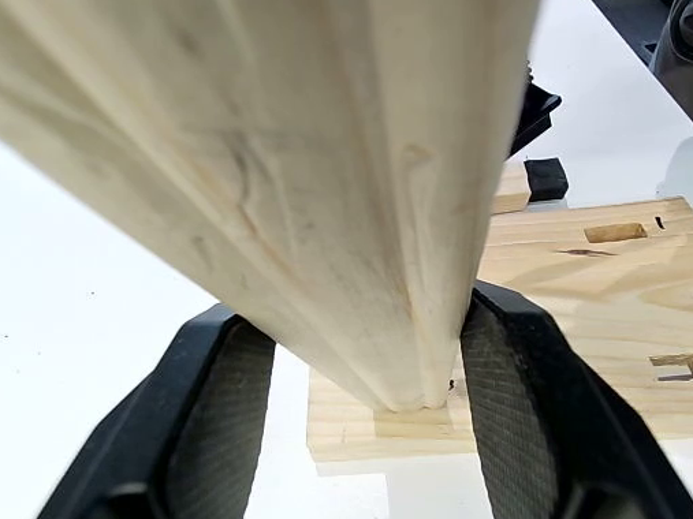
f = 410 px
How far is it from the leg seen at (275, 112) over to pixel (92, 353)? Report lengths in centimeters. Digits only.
28.4

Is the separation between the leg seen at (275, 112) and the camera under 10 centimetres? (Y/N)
Y

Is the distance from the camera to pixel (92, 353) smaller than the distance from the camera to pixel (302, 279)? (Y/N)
N

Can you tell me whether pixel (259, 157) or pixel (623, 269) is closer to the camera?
pixel (259, 157)

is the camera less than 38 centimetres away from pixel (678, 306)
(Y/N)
Y

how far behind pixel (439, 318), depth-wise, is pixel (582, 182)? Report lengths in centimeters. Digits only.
22.7

